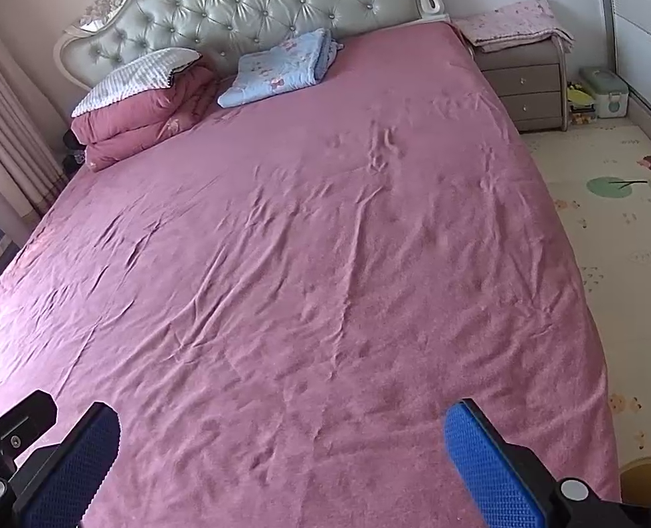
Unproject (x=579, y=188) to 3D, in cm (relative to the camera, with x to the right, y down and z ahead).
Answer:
(98.9, -30.2, 135.8)

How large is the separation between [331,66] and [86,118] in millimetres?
1129

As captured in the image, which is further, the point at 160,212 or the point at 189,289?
the point at 160,212

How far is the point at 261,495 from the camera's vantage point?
468 millimetres

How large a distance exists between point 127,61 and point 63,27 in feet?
1.85

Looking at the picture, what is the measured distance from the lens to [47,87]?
6.625ft

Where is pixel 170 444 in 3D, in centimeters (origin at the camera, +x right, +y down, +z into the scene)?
(-23.8, 28.2, 56.6)

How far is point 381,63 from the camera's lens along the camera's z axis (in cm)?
137.9

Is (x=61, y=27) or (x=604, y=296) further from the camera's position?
(x=61, y=27)

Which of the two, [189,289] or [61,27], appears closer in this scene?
[189,289]

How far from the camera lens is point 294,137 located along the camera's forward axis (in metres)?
1.17

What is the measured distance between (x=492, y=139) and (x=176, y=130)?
1297 mm

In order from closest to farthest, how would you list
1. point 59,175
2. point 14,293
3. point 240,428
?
point 240,428 < point 14,293 < point 59,175

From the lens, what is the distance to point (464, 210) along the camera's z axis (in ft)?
2.36

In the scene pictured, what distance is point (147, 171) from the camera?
1.47 m

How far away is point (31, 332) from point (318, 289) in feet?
2.90

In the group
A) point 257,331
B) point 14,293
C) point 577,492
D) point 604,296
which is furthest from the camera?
point 14,293

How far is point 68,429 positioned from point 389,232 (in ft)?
2.41

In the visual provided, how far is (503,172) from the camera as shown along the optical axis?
0.76m

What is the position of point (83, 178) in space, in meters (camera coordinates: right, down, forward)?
(-1.194, -0.449, 1.773)

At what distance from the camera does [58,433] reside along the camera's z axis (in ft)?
2.12

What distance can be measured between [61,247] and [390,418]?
1350mm

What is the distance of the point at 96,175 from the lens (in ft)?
5.71
